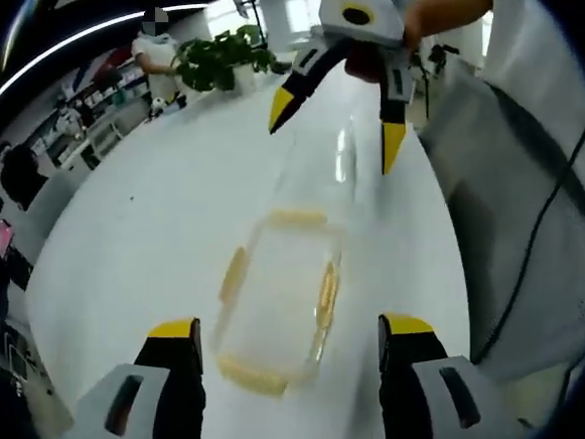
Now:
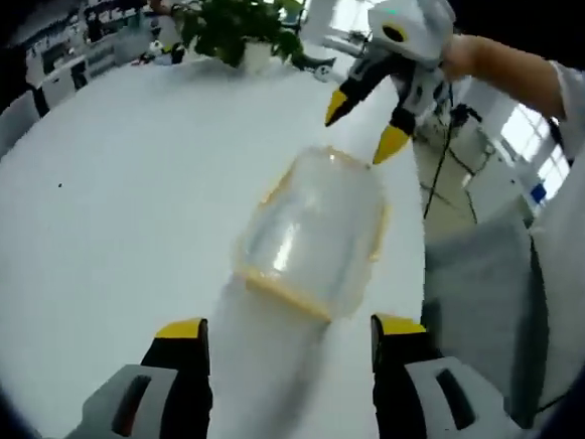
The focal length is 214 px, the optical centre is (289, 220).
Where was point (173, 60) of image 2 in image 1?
[180, 105]
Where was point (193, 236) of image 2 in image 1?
[252, 173]
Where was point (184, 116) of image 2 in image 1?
[213, 129]
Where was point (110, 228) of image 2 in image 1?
[189, 194]
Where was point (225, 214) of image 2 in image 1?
[268, 158]
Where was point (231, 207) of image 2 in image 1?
[270, 154]
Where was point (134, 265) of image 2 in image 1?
[215, 202]
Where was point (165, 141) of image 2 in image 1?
[208, 144]
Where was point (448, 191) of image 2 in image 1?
hidden
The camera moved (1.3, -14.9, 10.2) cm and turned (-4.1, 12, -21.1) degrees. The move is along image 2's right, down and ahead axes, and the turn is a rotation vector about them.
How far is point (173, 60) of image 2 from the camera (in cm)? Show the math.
Same point in image 1: (180, 105)
Lens distortion: too large to triangulate
Depth by eye ≈ 53.6 cm
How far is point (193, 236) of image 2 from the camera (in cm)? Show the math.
Same point in image 1: (252, 173)
Lens distortion: too large to triangulate
Depth by eye ≈ 22.2 cm
